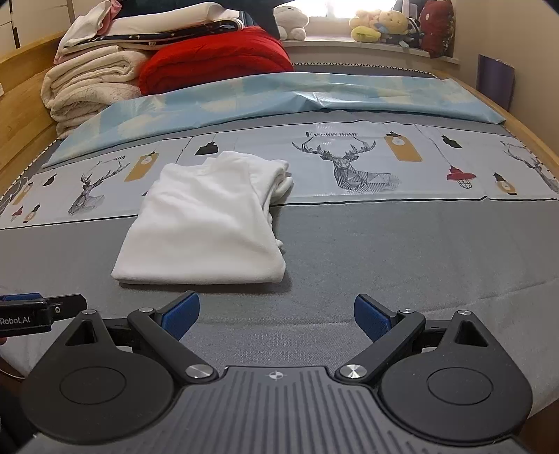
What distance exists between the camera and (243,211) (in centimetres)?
33.5

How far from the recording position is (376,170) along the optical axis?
466 mm

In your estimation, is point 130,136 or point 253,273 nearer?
point 253,273

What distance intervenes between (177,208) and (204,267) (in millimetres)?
113

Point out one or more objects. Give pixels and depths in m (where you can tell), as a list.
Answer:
- wooden bed rail (524,129)
- red duvet (217,59): 0.731 m

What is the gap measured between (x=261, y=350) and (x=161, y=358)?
8.44 inches

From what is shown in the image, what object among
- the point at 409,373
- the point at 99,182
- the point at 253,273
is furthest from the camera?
the point at 99,182

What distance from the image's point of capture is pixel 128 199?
1.582 ft

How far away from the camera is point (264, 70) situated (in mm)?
774

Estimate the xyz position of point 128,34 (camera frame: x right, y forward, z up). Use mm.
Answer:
(-609, 697, 816)

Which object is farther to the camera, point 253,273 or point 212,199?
point 212,199

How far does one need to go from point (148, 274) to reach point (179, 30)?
0.957 m

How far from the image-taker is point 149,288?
0.325 metres

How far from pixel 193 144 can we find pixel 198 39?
503 millimetres

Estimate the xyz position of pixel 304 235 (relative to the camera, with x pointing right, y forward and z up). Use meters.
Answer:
(0.038, 0.367, -0.002)

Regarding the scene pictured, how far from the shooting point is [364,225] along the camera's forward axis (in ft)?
1.212

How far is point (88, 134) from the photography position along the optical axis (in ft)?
2.589

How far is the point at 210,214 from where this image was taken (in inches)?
13.65
